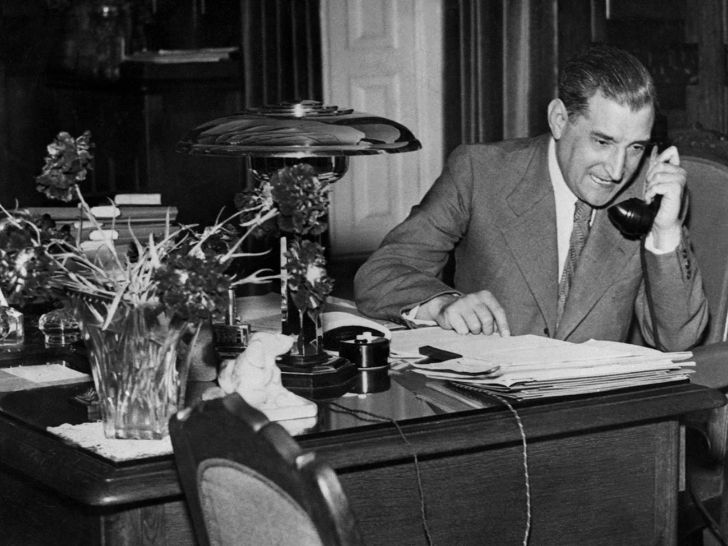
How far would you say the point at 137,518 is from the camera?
5.13 ft

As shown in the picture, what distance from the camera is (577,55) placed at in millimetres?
2597

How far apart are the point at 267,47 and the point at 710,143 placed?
135 inches

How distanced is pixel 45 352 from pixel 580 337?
1.15m

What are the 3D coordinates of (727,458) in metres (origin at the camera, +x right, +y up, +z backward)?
(0.78, -0.40, -2.62)

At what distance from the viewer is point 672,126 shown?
13.0ft

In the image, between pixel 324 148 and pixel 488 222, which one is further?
pixel 488 222

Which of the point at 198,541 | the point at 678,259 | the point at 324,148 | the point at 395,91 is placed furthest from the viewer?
the point at 395,91

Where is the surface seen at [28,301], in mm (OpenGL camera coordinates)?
(-485, -41, -1729)

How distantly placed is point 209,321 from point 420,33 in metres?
3.54

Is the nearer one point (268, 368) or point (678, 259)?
point (268, 368)

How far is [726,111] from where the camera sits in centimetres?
388

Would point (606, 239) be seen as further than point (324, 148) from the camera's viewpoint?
Yes

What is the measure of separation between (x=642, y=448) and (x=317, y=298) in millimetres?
574

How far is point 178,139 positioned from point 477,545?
5406mm

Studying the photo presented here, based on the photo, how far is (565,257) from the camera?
8.98 feet

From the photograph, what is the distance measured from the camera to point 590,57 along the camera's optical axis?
8.37ft

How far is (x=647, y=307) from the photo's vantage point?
8.85 ft

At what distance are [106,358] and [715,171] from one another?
1584 millimetres

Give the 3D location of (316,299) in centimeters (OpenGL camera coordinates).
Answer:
(-8, -4, -193)

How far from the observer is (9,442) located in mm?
1682

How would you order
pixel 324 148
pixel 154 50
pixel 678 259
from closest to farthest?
pixel 324 148
pixel 678 259
pixel 154 50

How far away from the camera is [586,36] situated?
4330 millimetres
